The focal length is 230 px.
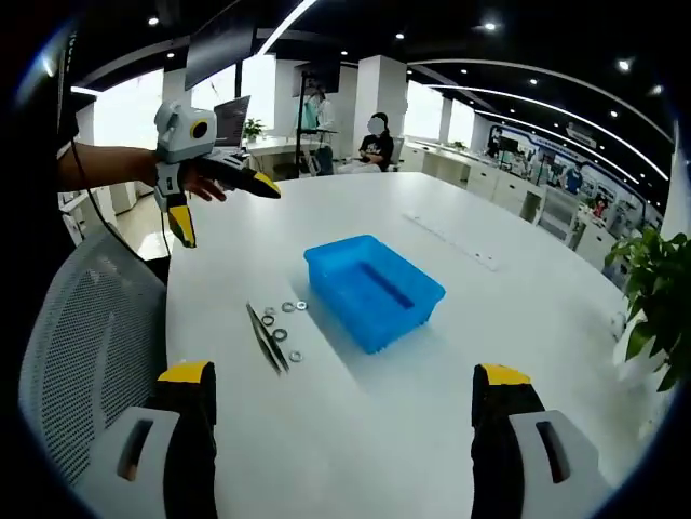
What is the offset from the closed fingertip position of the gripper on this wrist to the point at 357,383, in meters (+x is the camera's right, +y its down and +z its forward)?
(0.007, 0.063, 0.092)

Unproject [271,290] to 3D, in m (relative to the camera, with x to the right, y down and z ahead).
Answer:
(-0.113, 0.038, 0.326)

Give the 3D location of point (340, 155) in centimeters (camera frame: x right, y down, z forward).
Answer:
(-13.8, -224.2, 432.2)

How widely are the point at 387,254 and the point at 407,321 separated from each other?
12.9 centimetres

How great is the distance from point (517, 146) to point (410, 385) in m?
4.91

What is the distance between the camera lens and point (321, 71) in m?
1.40

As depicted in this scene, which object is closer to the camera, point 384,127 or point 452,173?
point 384,127

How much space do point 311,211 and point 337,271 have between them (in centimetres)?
26.8

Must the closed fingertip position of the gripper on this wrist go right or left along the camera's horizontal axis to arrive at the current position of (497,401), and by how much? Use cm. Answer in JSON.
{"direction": "right", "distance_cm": 5.2}

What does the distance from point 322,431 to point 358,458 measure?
0.04 metres

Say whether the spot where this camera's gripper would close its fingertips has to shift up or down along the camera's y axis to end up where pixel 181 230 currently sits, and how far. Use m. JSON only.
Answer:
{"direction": "up", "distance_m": 0.094}

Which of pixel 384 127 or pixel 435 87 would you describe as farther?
pixel 435 87

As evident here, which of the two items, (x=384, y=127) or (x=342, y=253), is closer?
(x=342, y=253)

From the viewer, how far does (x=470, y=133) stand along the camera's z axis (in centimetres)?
483.2

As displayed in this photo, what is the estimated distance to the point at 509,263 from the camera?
1.463 ft

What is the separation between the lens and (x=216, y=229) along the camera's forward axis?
0.47m

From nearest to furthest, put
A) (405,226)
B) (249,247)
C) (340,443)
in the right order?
1. (340,443)
2. (249,247)
3. (405,226)

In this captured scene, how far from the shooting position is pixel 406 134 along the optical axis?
14.012 ft

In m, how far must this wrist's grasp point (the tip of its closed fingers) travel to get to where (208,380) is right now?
0.08

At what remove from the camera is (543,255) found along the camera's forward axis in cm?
50.6

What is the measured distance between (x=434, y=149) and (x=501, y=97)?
325.4 centimetres

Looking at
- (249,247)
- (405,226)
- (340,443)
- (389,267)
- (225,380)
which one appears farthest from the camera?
(405,226)

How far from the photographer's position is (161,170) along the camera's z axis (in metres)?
0.19

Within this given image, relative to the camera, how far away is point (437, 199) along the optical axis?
775 millimetres

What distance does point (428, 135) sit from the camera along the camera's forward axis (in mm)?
4516

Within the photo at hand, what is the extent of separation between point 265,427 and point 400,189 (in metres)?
0.84

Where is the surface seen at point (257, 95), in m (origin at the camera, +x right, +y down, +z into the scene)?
(-1.519, -2.852, 2.870)
